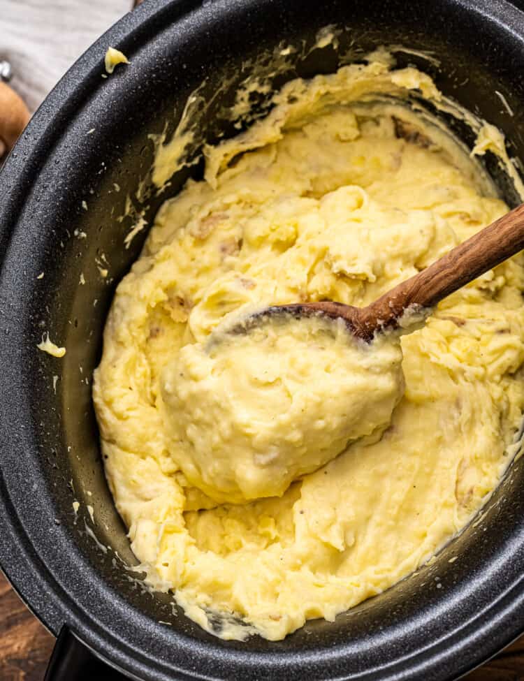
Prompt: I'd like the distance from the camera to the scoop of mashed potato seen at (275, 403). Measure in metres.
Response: Looks like 0.46 metres.

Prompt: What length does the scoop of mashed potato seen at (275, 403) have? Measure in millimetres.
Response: About 100 millimetres, I think.

